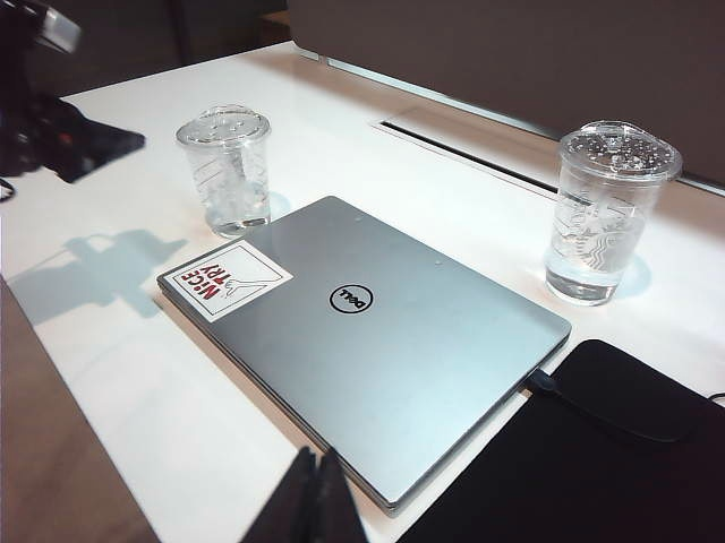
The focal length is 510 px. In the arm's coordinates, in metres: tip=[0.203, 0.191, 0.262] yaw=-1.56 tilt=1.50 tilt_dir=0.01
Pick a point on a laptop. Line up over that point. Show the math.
Laptop: at (383, 345)
Spot straight below the gripper: below the picture
Gap right in the picture ≈ 0.019 m
Gap up in the picture ≈ 0.257 m
Picture right, in the arm's axes = (cos(yaw), sin(yaw)) = (cos(-1.56), sin(-1.56)) = (0.011, -1.000)
Picture up, in the arm's axes = (-sin(yaw), cos(yaw)) = (1.000, 0.011)
Move = gap right × picture right + gap up × picture up = 0.019 × (0.011, -1.000) + 0.257 × (1.000, 0.011) = (0.257, -0.016) m
New position = tip + move = (0.203, 0.191) + (0.257, -0.016) = (0.460, 0.175) m
Length of the move = √(0.257² + (-0.016)²) = 0.257 m
Lined up before moving (within 0.02 m)? 0.257 ≥ 0.02, so no
